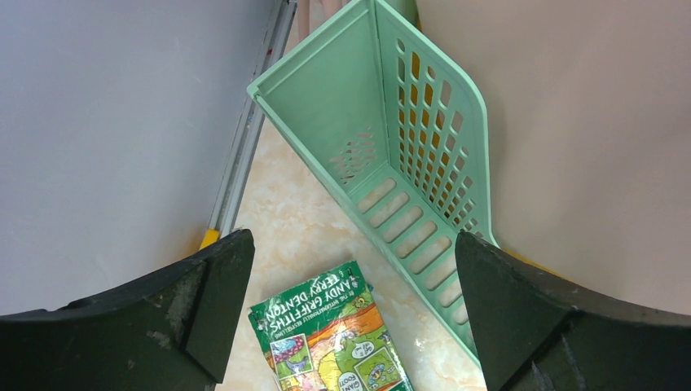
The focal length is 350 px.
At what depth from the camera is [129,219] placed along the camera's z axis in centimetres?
37.1

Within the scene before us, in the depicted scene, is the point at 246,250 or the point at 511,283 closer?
the point at 511,283

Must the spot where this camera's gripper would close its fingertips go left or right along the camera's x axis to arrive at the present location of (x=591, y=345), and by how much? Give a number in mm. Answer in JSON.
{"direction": "right", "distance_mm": 44}

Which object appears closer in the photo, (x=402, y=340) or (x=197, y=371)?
(x=197, y=371)

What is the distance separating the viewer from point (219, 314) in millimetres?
113

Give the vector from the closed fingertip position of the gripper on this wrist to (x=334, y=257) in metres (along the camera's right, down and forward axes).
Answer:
(-0.020, 0.055, 0.278)

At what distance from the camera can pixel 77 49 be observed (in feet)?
0.939

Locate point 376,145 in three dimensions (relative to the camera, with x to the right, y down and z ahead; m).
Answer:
(0.025, -0.051, 0.359)

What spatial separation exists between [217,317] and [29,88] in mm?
272

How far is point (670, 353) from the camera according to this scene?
4.9 centimetres

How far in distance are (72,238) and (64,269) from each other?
2.8 cm

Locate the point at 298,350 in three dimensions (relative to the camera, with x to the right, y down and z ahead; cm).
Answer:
(-5.5, 16.3, 36.9)

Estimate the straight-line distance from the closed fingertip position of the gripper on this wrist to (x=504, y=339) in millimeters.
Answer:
70

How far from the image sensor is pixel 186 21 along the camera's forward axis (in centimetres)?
40.2

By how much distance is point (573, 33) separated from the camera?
0.160 meters

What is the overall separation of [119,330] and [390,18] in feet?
0.579

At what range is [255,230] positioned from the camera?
1.475 feet

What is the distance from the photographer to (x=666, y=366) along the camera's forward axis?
51mm

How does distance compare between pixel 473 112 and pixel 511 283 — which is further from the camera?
pixel 473 112

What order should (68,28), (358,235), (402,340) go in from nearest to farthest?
(68,28) → (402,340) → (358,235)

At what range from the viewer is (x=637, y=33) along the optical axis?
14.3 cm

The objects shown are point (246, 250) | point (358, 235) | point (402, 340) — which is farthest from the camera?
point (358, 235)

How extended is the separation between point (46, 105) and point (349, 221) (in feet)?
0.998

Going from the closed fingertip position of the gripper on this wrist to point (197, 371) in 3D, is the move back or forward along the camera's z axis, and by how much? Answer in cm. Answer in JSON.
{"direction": "back", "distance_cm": 5.1}

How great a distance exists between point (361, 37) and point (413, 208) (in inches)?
10.07

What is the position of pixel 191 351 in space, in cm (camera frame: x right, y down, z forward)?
(-4.3, 4.2, 9.4)

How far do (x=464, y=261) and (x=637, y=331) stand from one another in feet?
0.273
